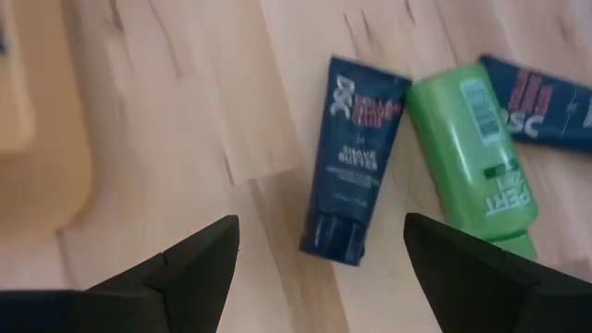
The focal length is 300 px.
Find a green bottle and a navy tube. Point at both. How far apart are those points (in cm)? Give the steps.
Green bottle: at (476, 157), depth ≈ 13.4 cm
Navy tube: at (351, 157), depth ≈ 13.9 cm
Offset across the image ≈ 5.6 cm
Depth offset = 13.9 − 13.4 = 0.5 cm
Total distance = √(offset across the image² + depth offset²) = √(5.6² + 0.5²) = 5.6 cm
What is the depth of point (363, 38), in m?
0.170
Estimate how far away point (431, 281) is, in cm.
8.9
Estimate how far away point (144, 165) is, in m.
0.156
